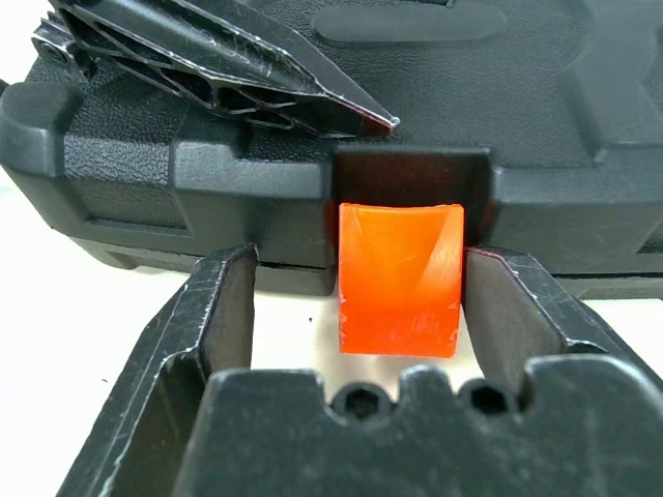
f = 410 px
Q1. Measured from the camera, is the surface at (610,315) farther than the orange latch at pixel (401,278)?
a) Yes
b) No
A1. a

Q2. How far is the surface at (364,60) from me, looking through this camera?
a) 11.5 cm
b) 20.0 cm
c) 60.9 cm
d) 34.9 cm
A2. a

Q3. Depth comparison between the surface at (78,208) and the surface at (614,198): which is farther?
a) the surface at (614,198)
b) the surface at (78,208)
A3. b

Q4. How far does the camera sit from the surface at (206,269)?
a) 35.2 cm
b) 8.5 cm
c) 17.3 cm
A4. b

